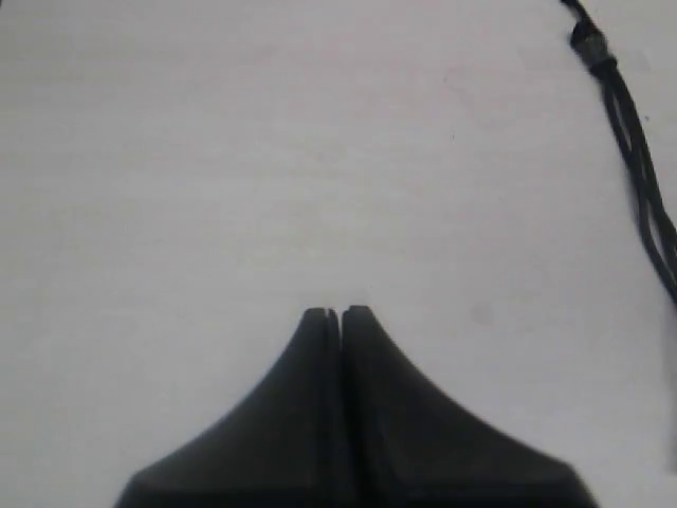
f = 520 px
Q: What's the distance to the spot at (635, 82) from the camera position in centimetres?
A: Around 54.1 centimeters.
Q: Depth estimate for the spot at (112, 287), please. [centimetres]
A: Approximately 37.0 centimeters.
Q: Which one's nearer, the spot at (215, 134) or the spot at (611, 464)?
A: Should be the spot at (611, 464).
